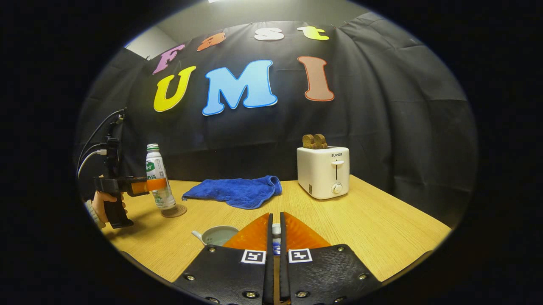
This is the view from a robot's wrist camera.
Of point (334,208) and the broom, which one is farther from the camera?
Not in the image.
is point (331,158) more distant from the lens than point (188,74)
No.
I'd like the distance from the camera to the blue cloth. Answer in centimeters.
Roughly 49.0 centimetres.
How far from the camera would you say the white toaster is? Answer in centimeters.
Roughly 35.4 centimetres.
